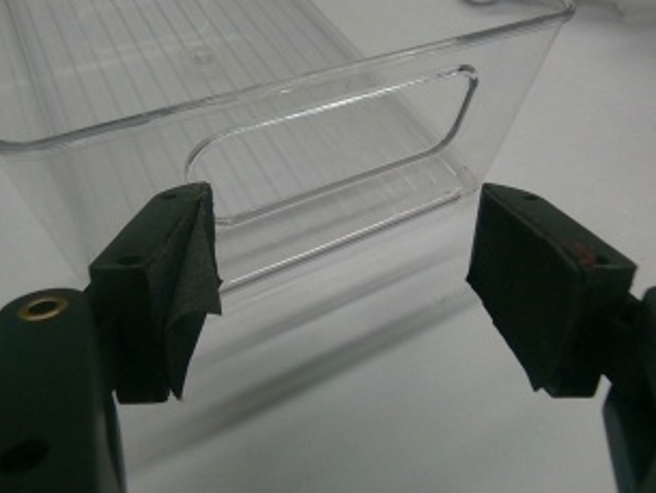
Q: Could you estimate how far the spot at pixel [168, 117] is from the camera?
A: approximately 93 mm
Q: how far away is the spot at pixel [338, 18] from the camera in this shot
A: approximately 273 mm
Q: How much distance separates the camera from the spot at pixel [300, 179]?
A: approximately 194 mm
Q: How much farther than the spot at pixel [478, 272] is the spot at pixel [196, 435] from the camera?
A: approximately 27 mm
Q: Please compare the spot at pixel [392, 261] and the spot at pixel [577, 274] and say which is nearer to the camera.
A: the spot at pixel [577, 274]
